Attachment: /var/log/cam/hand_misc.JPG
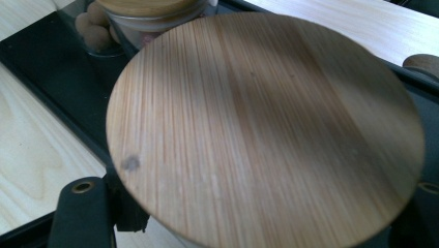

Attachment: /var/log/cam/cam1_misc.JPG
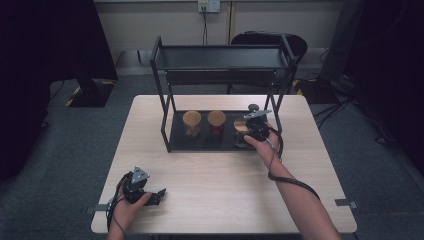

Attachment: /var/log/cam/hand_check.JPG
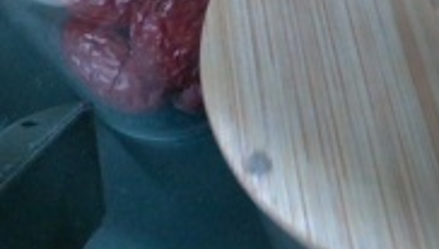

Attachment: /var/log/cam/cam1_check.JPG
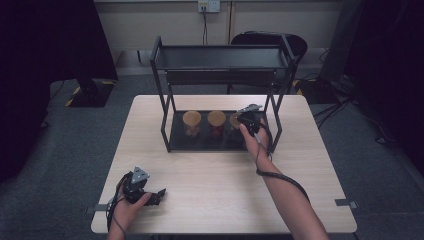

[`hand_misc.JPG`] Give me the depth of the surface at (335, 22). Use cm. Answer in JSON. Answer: {"estimate_cm": 23.9}
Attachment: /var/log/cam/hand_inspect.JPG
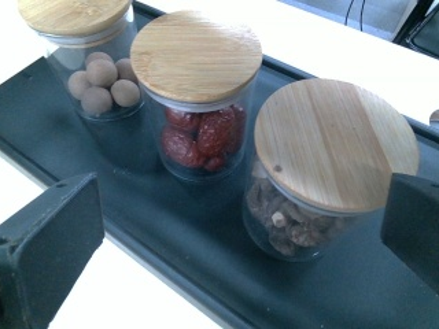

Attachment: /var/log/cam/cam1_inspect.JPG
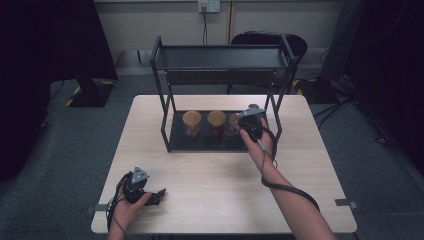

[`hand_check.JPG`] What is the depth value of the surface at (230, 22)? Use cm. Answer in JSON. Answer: {"estimate_cm": 7.5}
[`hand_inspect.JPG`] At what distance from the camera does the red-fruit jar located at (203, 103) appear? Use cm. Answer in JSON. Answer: {"estimate_cm": 13.7}
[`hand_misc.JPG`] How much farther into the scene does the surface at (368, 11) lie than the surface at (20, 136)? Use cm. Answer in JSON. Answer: {"estimate_cm": 6.4}
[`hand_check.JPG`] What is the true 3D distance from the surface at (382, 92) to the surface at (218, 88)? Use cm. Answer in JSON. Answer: {"estimate_cm": 2.2}
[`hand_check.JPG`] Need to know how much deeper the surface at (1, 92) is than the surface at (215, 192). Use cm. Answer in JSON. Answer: {"estimate_cm": 2.7}
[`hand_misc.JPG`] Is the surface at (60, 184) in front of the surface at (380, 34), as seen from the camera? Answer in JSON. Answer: {"estimate": true}
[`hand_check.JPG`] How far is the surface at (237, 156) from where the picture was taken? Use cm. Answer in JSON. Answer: {"estimate_cm": 6.7}
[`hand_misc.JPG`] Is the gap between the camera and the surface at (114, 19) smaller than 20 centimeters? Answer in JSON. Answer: {"estimate": true}
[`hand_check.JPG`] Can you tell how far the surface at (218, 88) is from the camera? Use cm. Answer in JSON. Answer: {"estimate_cm": 7.1}
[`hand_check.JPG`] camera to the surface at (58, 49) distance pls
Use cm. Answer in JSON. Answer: {"estimate_cm": 12.9}
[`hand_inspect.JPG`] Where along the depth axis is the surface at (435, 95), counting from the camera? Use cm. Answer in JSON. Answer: {"estimate_cm": 27.7}
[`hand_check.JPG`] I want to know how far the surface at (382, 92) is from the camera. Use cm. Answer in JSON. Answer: {"estimate_cm": 6.7}
